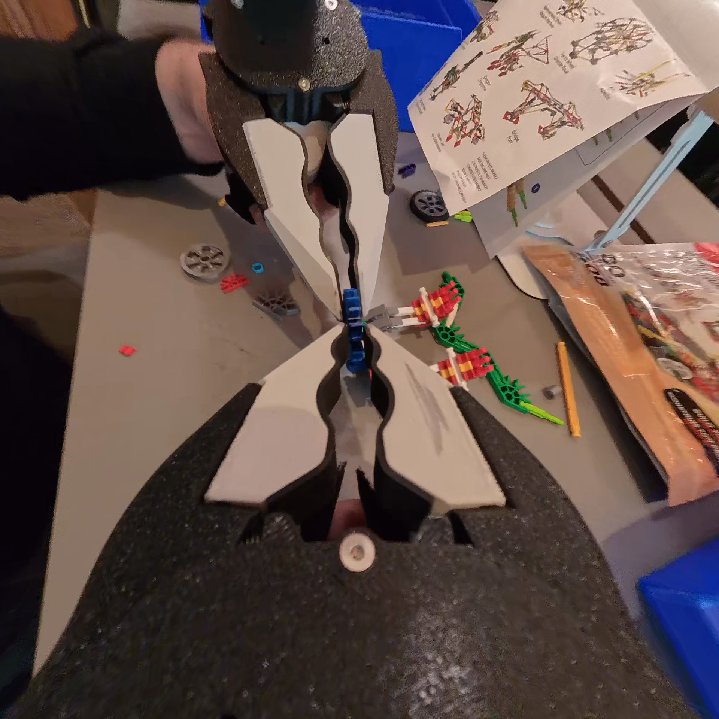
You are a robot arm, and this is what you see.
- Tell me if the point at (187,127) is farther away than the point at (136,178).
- No
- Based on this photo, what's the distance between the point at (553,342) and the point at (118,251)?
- About 39.1 centimetres.
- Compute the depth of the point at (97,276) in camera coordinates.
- Looks like 24.1 centimetres.
